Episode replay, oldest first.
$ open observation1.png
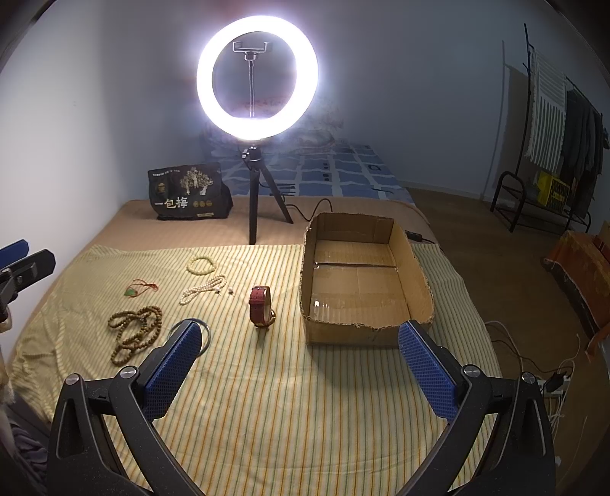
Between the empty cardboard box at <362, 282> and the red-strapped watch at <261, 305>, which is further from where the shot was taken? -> The farther one is the empty cardboard box.
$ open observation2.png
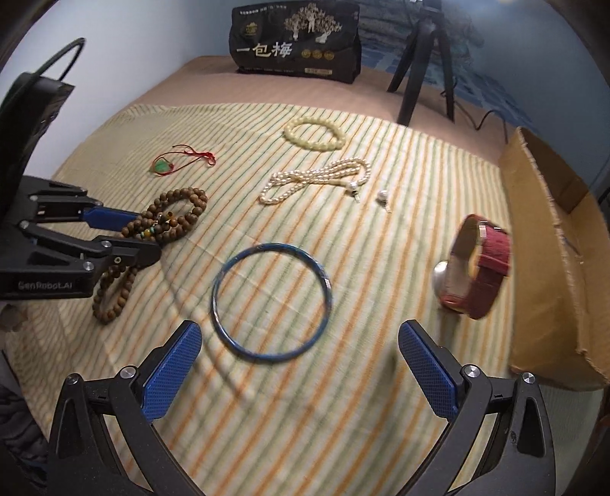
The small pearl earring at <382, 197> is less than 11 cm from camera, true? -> no
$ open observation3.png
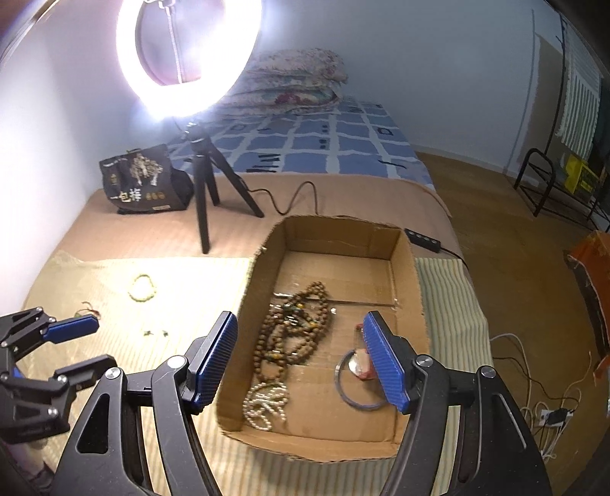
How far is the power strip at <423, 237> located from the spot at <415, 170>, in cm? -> Straight line: 28.7 cm.
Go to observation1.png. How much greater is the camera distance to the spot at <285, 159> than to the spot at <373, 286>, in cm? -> Roughly 69.9 cm.
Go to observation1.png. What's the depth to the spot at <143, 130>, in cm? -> Looks like 66.9 cm.
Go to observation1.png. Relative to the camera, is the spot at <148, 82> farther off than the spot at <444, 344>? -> yes
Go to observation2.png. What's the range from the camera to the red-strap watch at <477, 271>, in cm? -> Its depth is about 8.5 cm.
